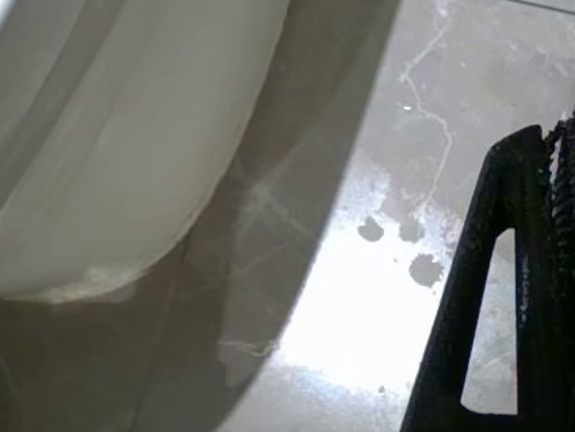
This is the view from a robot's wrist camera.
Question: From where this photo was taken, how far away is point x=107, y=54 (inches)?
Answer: Its depth is about 16.0 inches.

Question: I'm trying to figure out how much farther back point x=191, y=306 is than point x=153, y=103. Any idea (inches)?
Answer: Point x=191, y=306 sits 4.7 inches further back.

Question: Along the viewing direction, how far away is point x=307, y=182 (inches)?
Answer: Roughly 27.1 inches from the viewpoint.

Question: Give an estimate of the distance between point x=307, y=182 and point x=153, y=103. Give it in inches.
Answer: It's about 6.4 inches.

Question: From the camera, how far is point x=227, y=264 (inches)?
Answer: 27.0 inches or so.

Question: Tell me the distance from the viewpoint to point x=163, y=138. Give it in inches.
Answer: Its depth is about 23.5 inches.

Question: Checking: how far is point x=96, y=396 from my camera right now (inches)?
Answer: Approximately 26.9 inches.

